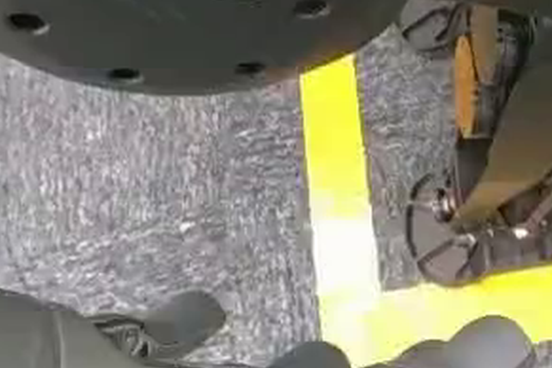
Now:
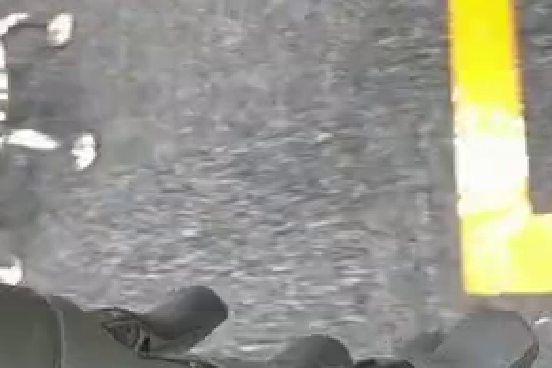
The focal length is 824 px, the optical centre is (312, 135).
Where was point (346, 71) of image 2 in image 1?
[206, 162]
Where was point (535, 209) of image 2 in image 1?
[385, 286]
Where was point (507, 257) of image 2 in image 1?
[361, 332]
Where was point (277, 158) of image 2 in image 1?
[142, 249]
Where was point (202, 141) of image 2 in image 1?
[65, 235]
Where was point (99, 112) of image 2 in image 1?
out of view
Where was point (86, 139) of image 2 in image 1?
out of view
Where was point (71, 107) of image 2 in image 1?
out of view
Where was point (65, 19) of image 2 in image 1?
out of view
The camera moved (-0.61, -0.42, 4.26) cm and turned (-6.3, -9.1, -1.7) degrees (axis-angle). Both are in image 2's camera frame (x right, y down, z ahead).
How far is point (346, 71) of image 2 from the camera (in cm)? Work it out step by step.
Same point in image 1: (206, 162)
Lens distortion: small
Without the rotation = (206, 162) rotated by (6.3, 9.1, 1.7) degrees = (338, 70)
Shift in x = 338 - 346 = -8 px, too small to triangulate
Depth by eye ~ 84.1 cm
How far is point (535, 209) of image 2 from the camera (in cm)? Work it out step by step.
Same point in image 1: (385, 286)
Lens distortion: small
Without the rotation = (385, 286) rotated by (6.3, 9.1, 1.7) degrees = (515, 201)
Shift in x = 515 - 535 = -20 px
Pixels from centre = 515 - 312 = 203 px
Depth = (focal length * move right - pixels from centre * move ahead) / shift = (824 * (-0.61) - 203 * 4.26) / (-20) = (-502.64 - 864.78) / (-20) = -1367.42 / (-20) = 68.4 cm
